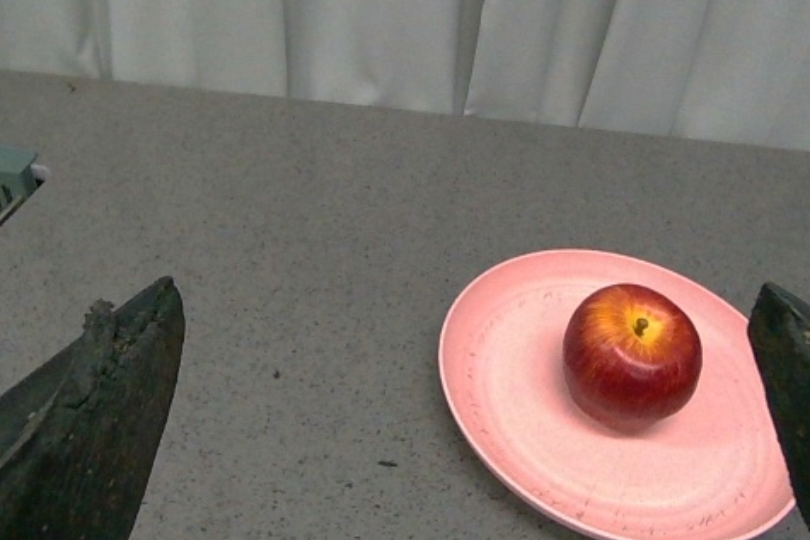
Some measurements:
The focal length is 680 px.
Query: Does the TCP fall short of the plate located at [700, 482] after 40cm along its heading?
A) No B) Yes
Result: A
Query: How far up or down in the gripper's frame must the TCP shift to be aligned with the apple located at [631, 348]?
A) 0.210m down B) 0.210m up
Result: A
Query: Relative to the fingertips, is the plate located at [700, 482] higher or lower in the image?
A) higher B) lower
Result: B
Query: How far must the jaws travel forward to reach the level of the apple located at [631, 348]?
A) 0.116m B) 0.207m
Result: B
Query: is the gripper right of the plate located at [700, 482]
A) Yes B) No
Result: B
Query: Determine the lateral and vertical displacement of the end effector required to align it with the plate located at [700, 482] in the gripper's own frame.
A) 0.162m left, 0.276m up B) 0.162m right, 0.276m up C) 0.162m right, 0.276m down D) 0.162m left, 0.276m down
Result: C
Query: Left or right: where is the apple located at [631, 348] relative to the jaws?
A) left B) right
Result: B
